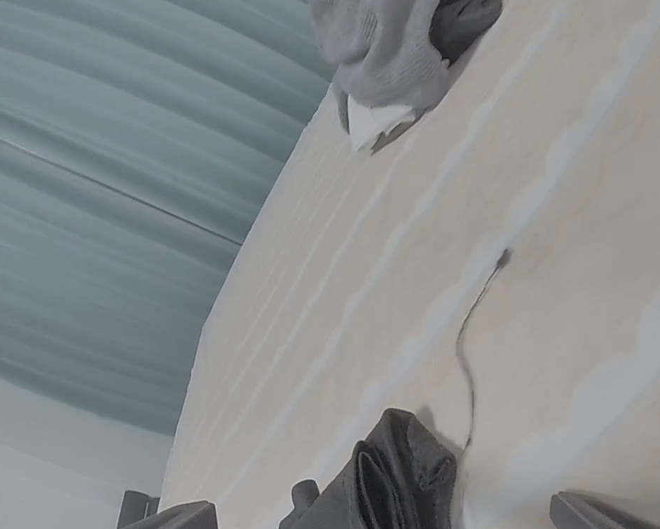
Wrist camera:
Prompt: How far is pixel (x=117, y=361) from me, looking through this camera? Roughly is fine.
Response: Approximately 193 cm.

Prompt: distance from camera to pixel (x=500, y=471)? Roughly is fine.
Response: 9 cm or so.

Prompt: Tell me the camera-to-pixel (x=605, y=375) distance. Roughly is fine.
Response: It's 8 cm away.

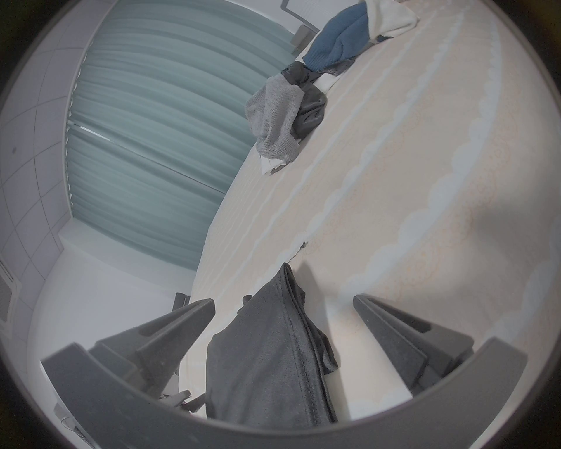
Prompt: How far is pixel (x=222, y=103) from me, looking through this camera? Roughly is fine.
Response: Approximately 104 cm.

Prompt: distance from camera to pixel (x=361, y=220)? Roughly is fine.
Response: 11 cm or so.

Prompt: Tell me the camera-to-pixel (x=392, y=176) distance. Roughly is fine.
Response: It's 10 cm away.

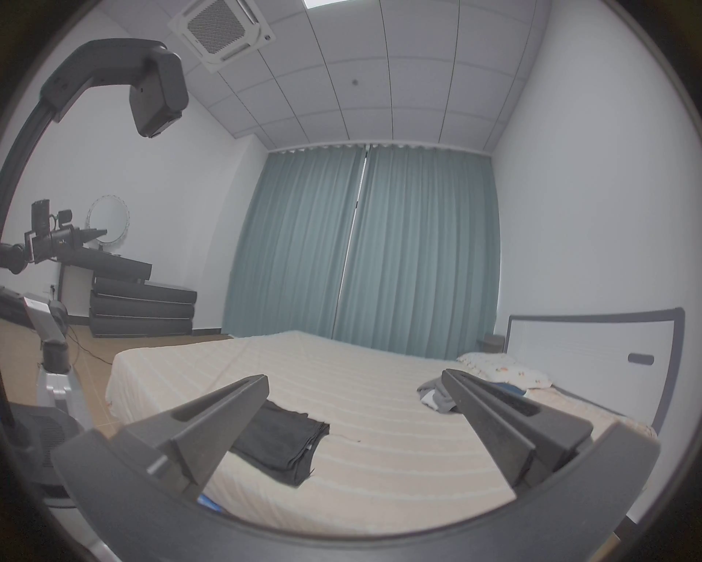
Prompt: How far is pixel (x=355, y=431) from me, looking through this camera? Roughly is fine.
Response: Approximately 45 cm.

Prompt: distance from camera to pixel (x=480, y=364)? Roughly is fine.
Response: 109 cm or so.

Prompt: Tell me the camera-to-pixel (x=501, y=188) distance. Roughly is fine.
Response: It's 169 cm away.

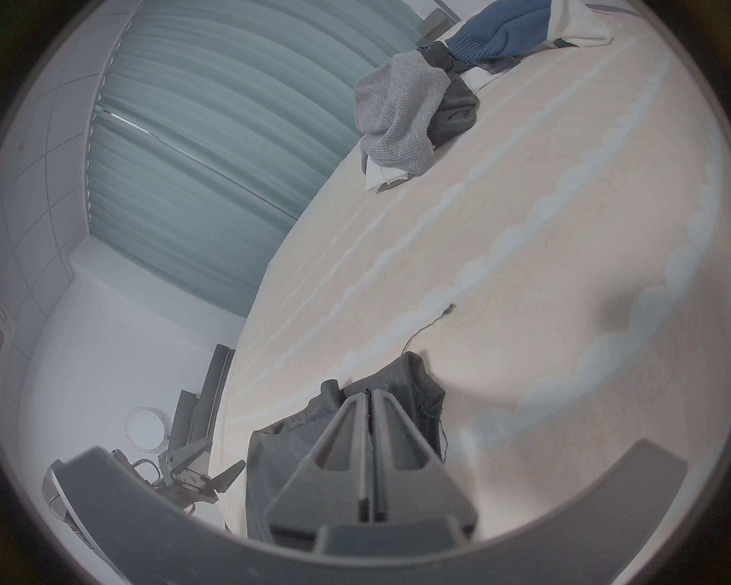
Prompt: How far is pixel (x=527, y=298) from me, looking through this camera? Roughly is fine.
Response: Approximately 8 cm.

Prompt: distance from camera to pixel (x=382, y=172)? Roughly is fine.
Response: 23 cm or so.

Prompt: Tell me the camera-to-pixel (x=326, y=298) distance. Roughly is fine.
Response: It's 26 cm away.

